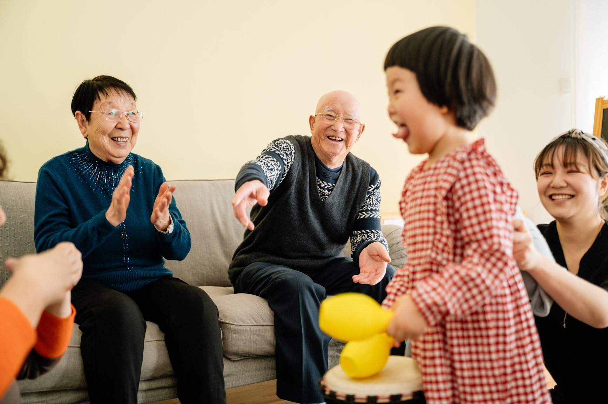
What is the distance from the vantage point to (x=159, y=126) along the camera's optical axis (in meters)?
2.51

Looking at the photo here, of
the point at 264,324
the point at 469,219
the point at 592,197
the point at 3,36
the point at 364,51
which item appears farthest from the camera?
the point at 364,51

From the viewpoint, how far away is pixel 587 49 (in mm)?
3170

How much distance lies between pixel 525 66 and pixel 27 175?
329 cm

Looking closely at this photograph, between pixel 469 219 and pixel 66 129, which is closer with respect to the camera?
pixel 469 219

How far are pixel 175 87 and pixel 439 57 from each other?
193 cm

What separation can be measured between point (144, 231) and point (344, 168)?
81 cm

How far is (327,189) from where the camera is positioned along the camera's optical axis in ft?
6.41

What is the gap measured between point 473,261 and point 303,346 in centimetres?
91

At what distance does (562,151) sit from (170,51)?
6.37ft

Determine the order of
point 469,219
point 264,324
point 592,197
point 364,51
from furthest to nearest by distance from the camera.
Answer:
point 364,51 > point 264,324 > point 592,197 > point 469,219

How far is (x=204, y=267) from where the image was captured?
2.22 m

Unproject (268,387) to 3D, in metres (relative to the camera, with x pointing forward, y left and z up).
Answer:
(2.32, 0.16, -0.87)

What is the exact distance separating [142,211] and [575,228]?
52.7 inches

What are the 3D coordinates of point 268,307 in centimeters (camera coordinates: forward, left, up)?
(167, 12, -36)

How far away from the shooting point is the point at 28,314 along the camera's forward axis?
0.74 metres

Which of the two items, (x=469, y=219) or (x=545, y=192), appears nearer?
(x=469, y=219)

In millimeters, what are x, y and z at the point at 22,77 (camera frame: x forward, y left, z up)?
(2211, 1251, 556)

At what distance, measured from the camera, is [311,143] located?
201 cm

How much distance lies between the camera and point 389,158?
3.43 meters

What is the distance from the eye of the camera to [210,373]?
1425mm

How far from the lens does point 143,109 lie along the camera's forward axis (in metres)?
2.47
